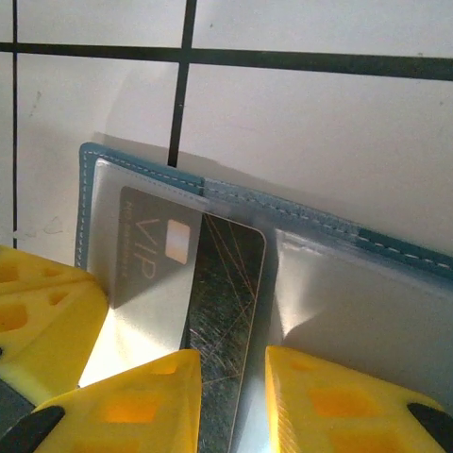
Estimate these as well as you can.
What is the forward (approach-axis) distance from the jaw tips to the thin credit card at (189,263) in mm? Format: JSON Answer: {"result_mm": 25}
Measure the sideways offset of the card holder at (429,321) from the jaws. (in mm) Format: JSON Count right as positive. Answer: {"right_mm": 40}
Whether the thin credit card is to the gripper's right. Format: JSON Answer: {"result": false}
